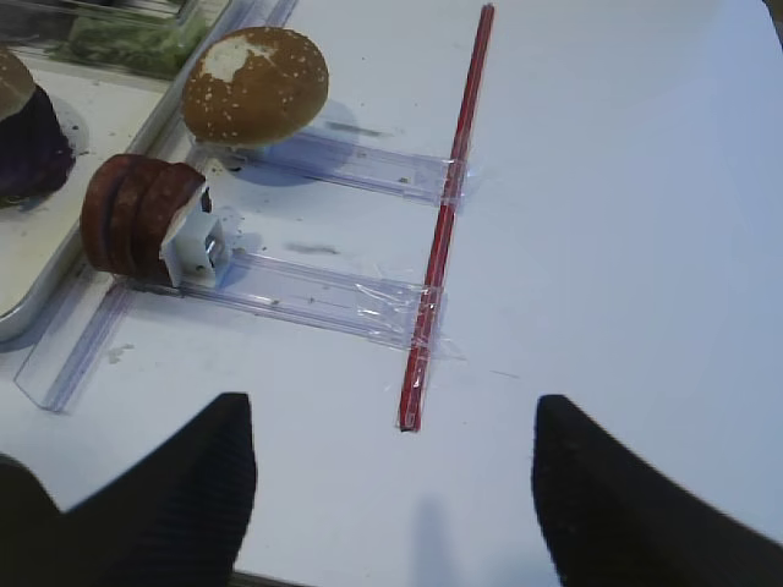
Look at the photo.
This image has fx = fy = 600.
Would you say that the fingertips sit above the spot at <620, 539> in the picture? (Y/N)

Y

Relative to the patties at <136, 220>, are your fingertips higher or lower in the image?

lower

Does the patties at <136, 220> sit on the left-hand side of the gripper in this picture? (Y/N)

Y

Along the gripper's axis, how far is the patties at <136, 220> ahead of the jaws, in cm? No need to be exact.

18

